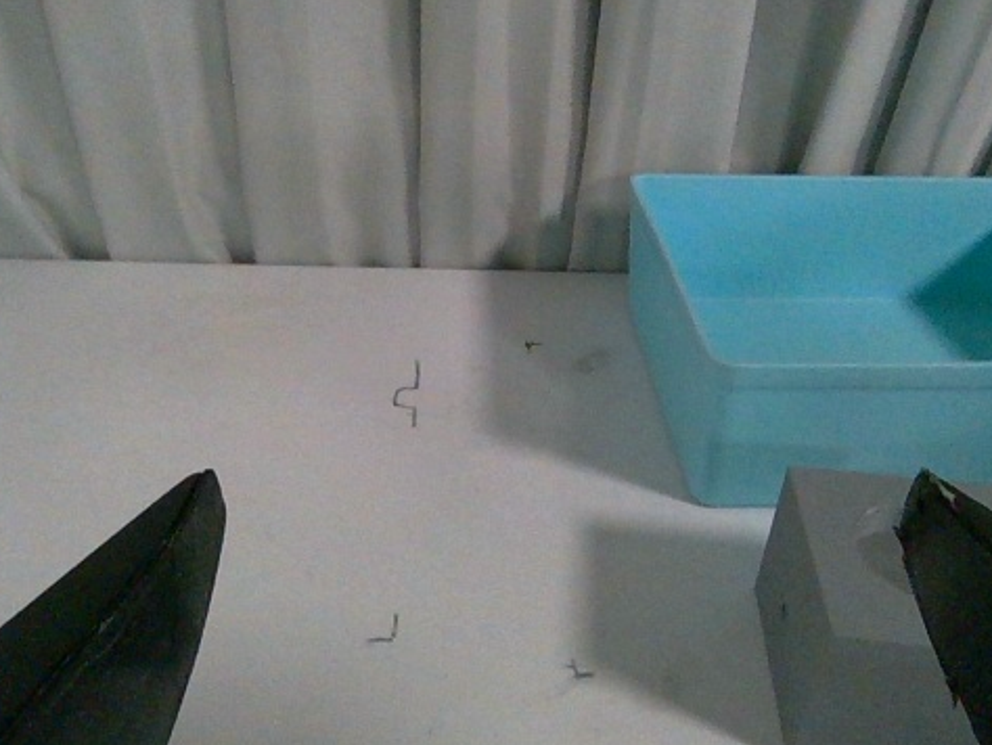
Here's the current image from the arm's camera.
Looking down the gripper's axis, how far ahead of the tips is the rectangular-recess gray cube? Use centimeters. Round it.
Roughly 12cm

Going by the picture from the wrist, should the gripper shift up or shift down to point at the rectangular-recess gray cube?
Down

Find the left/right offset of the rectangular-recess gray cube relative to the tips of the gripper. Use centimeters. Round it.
12cm right

